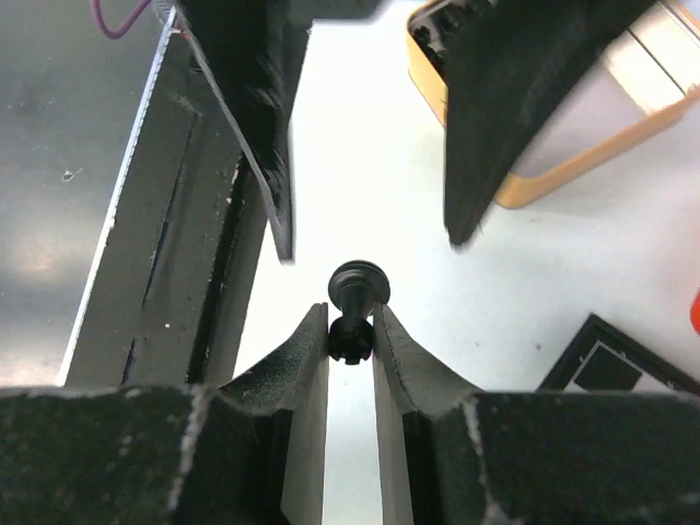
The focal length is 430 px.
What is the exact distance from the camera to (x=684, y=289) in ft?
1.071

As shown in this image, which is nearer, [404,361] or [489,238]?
[404,361]

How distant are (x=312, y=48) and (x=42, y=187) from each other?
0.319 metres

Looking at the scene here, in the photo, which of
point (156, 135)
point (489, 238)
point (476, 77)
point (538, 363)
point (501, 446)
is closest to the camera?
point (501, 446)

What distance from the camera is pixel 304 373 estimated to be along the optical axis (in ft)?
0.284

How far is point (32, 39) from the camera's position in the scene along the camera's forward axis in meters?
0.498

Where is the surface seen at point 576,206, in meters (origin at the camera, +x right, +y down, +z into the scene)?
(0.185, -0.049, 0.354)

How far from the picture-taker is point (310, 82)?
0.425 m

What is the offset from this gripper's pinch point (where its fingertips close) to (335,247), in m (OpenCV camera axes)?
(-0.016, -0.032, 0.233)

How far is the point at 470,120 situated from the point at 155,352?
0.352 m

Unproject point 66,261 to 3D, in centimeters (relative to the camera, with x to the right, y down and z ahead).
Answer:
(-28.8, -0.3, 42.2)

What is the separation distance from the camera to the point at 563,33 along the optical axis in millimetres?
101

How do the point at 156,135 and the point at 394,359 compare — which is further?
the point at 156,135

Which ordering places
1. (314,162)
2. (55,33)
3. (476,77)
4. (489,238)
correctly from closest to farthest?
(476,77), (489,238), (314,162), (55,33)

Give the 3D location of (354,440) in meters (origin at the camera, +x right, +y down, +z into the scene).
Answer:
(0.000, 0.141, 0.343)

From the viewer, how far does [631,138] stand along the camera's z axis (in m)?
0.331

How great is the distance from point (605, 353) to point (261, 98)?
1.006 feet

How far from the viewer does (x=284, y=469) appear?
5.6 cm

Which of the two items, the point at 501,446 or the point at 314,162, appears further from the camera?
the point at 314,162

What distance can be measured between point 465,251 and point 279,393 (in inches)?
12.13

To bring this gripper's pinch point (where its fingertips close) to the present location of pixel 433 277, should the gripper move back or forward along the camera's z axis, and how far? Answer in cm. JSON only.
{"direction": "forward", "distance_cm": 21.2}

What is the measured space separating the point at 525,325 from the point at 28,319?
1.517 ft

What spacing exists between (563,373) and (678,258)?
13.4cm

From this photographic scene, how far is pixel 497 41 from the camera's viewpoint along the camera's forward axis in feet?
0.396

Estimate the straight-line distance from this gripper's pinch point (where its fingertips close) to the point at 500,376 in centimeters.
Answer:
23.0

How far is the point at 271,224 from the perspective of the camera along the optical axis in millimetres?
137

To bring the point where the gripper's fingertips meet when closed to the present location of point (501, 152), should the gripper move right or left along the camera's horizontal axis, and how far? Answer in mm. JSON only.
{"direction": "right", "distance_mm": 45}
